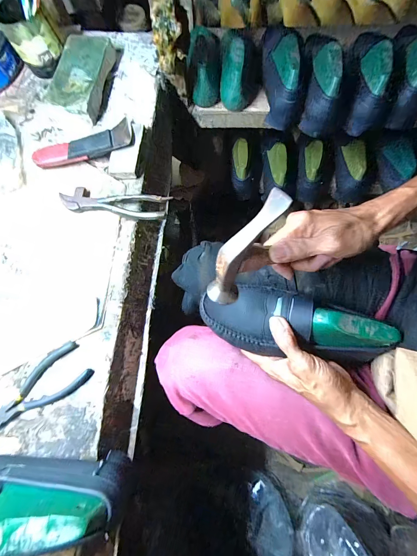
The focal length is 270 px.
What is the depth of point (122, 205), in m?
0.429
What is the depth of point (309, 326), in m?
0.334
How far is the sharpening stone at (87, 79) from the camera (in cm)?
51.8
